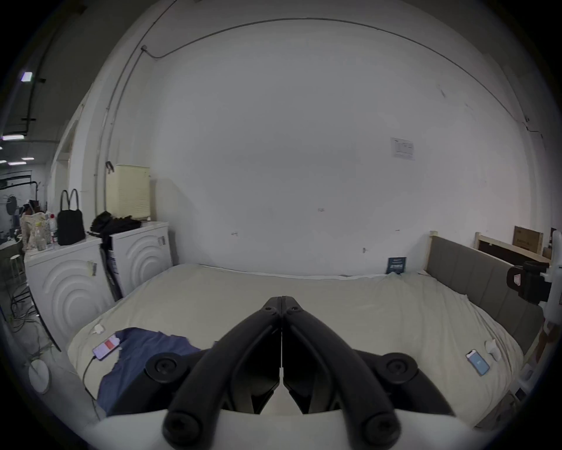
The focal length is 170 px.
What's the depth to point column 271, row 110? I need it in centimeters.

106.4 centimeters

More than 300 centimeters between the camera and point column 260, row 163? Answer yes or no.

No

Camera distance of point column 138, row 264? I need it in centimeters.

84.9 centimeters

Give me the direct distance from point column 193, row 160 to point column 277, row 160. I need it in centimeters.

71.6 centimeters

